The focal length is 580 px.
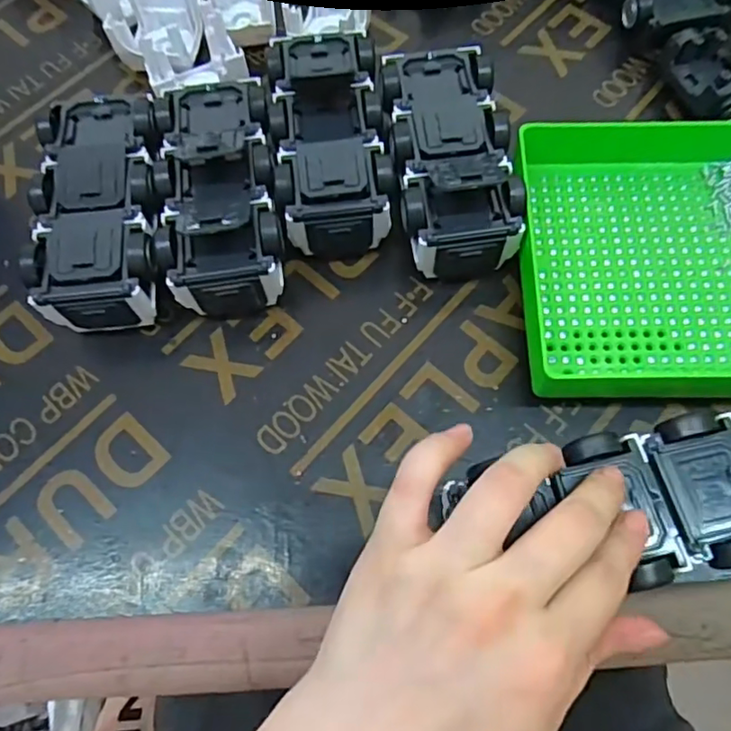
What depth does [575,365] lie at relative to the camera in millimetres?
293

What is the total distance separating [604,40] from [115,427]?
388 mm

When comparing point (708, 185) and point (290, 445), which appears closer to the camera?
point (290, 445)

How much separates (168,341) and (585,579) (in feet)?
0.764

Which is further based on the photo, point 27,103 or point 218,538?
point 27,103

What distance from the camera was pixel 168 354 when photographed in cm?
31.3

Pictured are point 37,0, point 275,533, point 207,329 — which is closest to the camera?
point 275,533

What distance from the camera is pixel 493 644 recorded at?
177 millimetres

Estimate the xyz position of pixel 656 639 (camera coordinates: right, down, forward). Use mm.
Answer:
(103, 97, 205)

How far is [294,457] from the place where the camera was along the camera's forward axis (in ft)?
0.958

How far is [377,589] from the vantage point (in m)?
0.200

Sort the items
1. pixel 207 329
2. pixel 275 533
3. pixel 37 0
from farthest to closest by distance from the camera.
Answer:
1. pixel 37 0
2. pixel 207 329
3. pixel 275 533

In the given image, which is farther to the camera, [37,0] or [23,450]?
[37,0]

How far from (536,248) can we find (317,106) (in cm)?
14.5

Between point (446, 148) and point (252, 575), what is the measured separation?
23.6 centimetres

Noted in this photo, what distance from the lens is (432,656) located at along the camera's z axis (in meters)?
0.181

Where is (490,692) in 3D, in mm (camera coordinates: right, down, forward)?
(37, 98, 173)

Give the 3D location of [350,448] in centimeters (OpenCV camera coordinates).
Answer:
(-0.7, 4.2, 29.3)

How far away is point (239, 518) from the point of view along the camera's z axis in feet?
0.925

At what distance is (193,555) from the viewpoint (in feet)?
0.902

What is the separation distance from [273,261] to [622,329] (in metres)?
0.181

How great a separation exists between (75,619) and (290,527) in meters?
0.104

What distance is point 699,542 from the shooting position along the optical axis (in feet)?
0.763
